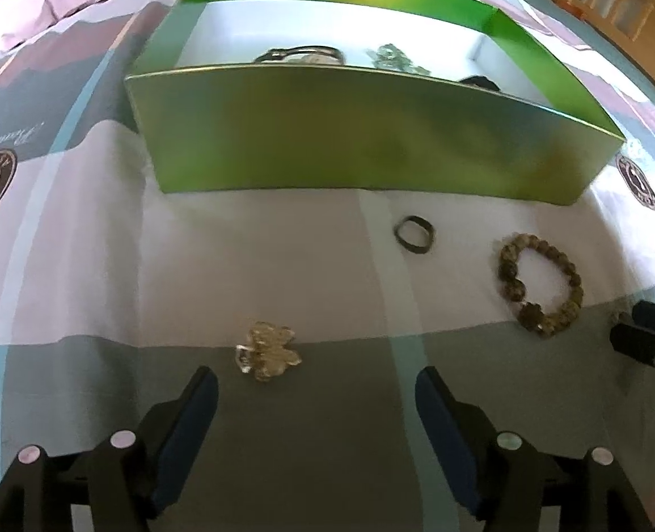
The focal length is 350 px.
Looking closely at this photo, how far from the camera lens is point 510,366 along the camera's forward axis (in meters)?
0.145

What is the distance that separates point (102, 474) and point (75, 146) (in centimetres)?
21.0

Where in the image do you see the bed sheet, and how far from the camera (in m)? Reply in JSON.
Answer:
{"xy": [32, 261], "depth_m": 0.135}

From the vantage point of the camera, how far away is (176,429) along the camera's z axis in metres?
0.074

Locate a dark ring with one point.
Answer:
(415, 232)

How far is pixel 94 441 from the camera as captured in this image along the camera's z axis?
99 mm

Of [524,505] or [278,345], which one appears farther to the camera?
[278,345]

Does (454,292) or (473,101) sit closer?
(473,101)

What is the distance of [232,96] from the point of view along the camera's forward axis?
12.1 centimetres

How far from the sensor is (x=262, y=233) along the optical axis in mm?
161

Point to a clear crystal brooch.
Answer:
[267,358]

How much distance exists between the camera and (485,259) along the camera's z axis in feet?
0.568

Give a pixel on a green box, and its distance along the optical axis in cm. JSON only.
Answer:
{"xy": [362, 129], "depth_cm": 14.5}

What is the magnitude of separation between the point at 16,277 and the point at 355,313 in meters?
0.177

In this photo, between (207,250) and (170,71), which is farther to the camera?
(207,250)

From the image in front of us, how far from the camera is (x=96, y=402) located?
10.6 cm

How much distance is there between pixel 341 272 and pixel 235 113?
8.3 centimetres

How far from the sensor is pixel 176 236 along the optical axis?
15.4 cm

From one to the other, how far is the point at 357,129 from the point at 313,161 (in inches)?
1.08

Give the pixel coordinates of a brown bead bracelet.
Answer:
(540,282)

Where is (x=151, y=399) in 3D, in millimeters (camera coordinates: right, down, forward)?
(-69, 52, 117)

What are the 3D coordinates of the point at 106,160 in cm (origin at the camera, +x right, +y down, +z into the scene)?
(-12.1, -6.0, 15.8)
